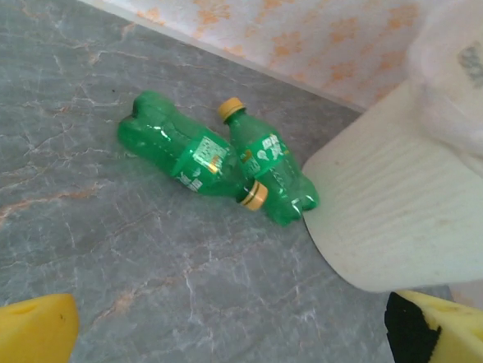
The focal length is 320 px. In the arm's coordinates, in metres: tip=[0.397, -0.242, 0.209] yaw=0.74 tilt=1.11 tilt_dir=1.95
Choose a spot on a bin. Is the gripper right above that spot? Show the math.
Bin: pixel (402, 213)
Going straight down, the gripper lands at: (79, 353)
Offset right in the image ≈ 0.247 m
Offset up in the image ≈ 0.125 m
Image right, in the arm's axes = (cos(yaw), sin(yaw)) = (cos(0.74), sin(0.74)) = (0.738, 0.674)
Image up, in the arm's axes = (-sin(yaw), cos(yaw)) = (-0.674, 0.738)
Move = offset right × image right + offset up × image up = 0.247 × (0.738, 0.674) + 0.125 × (-0.674, 0.738) = (0.098, 0.259) m
New position = tip + move = (0.397, -0.242) + (0.098, 0.259) = (0.495, 0.017) m
Length of the move = √(0.098² + 0.259²) = 0.277 m
Lined up (within 0.02 m)? 0.277 ≥ 0.02, so no
